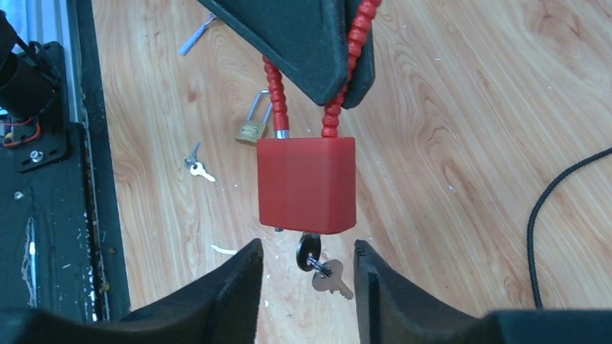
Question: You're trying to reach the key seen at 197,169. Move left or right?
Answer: Left

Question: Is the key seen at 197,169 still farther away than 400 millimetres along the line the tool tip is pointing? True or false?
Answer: False

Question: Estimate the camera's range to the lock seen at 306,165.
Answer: Approximately 116 millimetres

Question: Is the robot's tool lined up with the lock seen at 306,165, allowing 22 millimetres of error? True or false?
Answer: False

